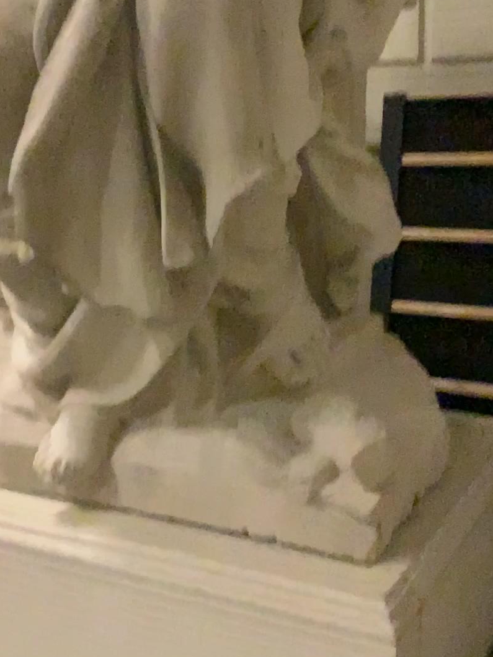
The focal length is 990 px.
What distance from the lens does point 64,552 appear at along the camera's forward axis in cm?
233

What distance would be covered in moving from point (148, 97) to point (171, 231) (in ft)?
0.82

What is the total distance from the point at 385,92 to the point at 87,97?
6.16 feet

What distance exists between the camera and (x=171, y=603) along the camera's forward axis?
7.25ft

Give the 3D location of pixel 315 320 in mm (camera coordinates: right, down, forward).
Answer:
(167, -21, 2402)

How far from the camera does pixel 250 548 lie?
2.22 m

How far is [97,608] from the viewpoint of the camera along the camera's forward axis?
2.32 m

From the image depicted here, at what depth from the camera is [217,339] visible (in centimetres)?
242

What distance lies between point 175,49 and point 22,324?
895mm

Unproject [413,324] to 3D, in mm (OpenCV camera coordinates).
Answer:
(560, -13, 3337)

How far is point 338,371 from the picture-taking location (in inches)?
90.4

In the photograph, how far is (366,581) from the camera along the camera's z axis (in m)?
2.04

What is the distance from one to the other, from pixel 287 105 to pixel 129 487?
1035mm

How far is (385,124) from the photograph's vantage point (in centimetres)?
340

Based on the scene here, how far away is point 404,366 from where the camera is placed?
108 inches

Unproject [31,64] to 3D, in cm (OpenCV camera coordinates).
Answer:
(-42, -51, 189)
